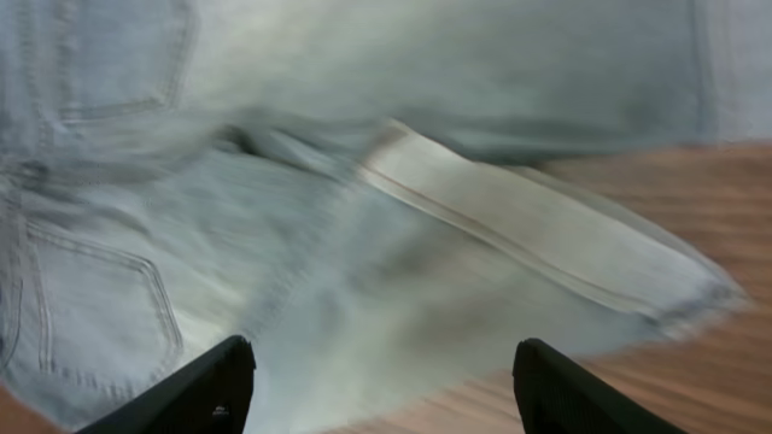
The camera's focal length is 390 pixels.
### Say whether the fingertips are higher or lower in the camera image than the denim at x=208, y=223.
lower

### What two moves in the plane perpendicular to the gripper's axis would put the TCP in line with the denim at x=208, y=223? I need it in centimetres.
12 centimetres to the left / 5 centimetres down

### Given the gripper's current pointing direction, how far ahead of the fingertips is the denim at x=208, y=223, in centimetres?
17 centimetres

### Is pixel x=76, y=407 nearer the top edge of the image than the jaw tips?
no

